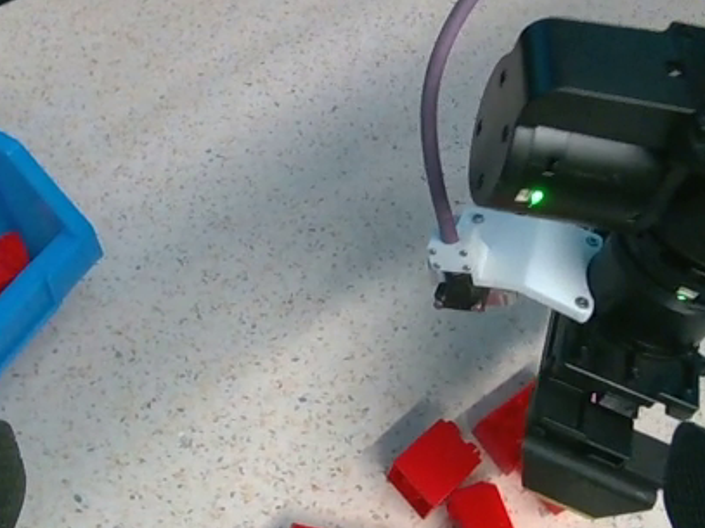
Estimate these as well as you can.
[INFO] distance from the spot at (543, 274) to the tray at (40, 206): 0.282 m
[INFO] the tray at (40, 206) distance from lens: 0.386 m
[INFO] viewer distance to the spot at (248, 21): 0.589 m
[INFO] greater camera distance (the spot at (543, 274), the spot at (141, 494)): the spot at (141, 494)
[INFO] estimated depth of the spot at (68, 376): 0.411 m
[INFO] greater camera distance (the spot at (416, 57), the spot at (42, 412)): the spot at (416, 57)
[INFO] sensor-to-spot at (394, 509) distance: 0.390 m
